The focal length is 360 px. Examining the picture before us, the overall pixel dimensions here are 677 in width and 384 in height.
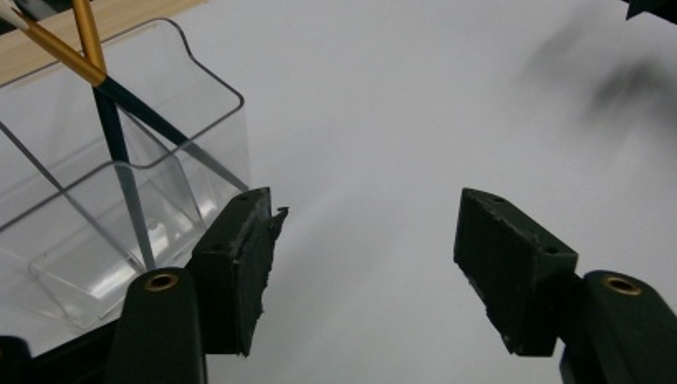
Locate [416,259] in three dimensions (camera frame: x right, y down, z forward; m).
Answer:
(0.051, 0.044, 0.235)

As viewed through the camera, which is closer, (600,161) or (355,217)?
(355,217)

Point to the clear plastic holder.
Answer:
[106,209]

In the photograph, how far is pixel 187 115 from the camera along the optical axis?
0.217m

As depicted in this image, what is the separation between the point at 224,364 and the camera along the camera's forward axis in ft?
0.612

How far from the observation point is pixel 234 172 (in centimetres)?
20.3

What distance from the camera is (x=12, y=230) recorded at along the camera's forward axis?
120 millimetres

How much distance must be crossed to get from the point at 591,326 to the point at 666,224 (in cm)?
30.5

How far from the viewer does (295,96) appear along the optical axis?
0.967 feet

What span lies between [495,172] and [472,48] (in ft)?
0.510

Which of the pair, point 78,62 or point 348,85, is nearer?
point 78,62

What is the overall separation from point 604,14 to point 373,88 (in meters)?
0.351

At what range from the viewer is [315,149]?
0.269 meters

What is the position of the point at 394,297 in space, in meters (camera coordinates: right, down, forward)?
(0.034, 0.064, 0.219)

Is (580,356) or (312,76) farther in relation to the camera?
(312,76)

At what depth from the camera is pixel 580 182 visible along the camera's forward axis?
0.954 feet

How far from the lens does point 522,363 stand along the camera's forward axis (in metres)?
0.210

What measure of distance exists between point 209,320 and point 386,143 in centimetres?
23.0
